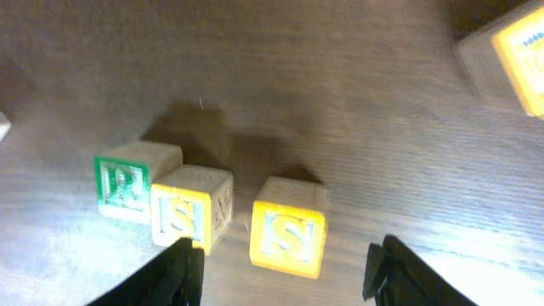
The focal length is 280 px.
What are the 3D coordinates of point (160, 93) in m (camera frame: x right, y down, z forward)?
(-0.059, -0.032, 0.149)

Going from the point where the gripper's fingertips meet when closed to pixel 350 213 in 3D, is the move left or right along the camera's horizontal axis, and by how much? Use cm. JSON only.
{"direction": "right", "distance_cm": 4.2}

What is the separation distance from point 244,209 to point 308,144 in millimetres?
53

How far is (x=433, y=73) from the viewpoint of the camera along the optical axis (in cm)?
12.0

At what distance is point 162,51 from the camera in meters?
0.143

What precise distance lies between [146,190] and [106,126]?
5.9 centimetres

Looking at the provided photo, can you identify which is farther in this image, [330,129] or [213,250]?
[213,250]

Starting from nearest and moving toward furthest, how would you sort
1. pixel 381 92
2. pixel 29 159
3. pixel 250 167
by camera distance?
pixel 381 92, pixel 250 167, pixel 29 159

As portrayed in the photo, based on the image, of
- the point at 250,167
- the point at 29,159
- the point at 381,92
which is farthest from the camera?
the point at 29,159

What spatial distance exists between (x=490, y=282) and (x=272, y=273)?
112 millimetres

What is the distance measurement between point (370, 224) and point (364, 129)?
5.0 centimetres

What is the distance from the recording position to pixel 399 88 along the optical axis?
0.406 ft

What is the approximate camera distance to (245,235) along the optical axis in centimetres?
16.0

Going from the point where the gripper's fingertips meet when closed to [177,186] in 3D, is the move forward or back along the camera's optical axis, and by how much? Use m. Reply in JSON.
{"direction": "forward", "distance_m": 0.033}

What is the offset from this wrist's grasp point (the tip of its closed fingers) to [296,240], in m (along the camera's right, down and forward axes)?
(0.012, 0.004, 0.026)

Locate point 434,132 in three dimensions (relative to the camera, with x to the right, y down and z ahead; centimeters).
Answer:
(7.5, -0.9, 12.5)

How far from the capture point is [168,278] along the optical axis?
65mm

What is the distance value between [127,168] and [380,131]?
0.395 feet

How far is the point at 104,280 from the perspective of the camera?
0.637 feet

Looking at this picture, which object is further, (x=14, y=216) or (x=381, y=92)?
(x=14, y=216)

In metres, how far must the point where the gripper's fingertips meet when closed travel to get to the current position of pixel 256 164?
0.060

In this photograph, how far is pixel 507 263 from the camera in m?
0.133

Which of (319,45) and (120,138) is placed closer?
(319,45)

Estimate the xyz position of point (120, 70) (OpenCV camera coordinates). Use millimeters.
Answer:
(-82, -45, 150)

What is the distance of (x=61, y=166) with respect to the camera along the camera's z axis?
0.176 meters

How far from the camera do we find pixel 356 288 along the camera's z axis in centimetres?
15.4

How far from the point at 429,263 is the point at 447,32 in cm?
11.1
